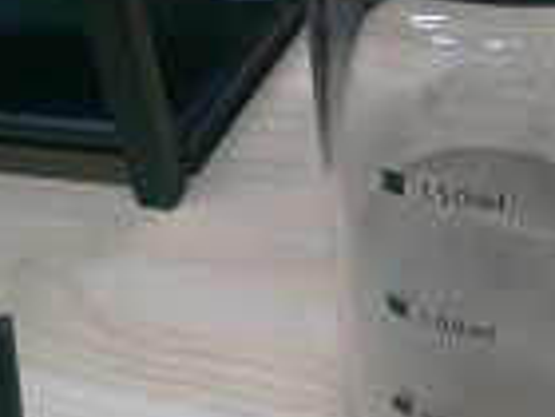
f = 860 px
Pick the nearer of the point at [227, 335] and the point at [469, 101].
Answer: The point at [469, 101]
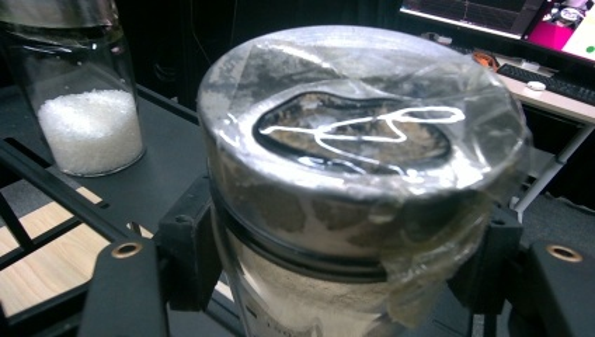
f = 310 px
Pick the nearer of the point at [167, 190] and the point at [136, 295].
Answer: The point at [136, 295]
